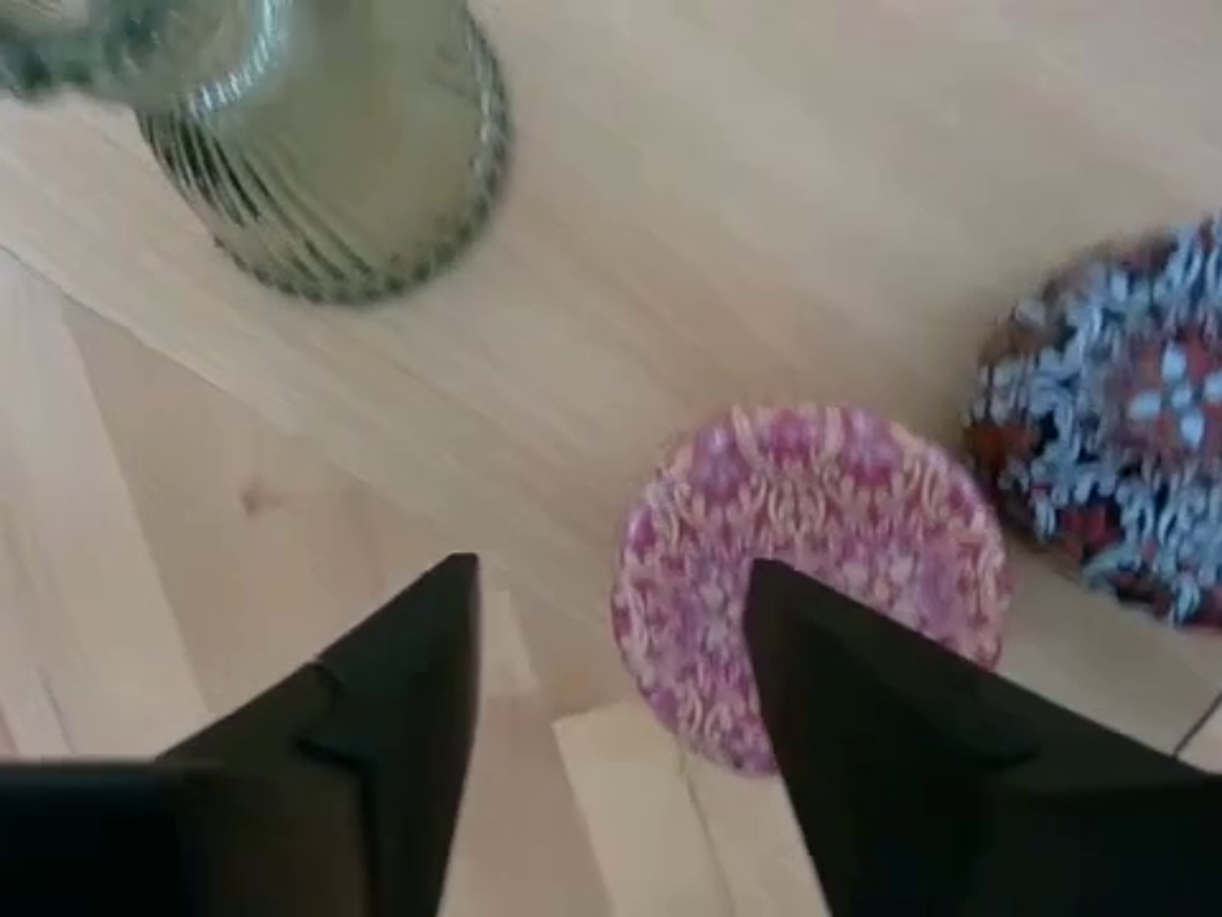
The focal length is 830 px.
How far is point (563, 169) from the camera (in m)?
0.17
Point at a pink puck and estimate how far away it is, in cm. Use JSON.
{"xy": [836, 510], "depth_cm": 13.1}
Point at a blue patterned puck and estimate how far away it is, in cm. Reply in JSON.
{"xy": [1187, 406], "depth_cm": 11.9}
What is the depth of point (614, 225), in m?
0.17
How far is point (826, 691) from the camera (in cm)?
8.4
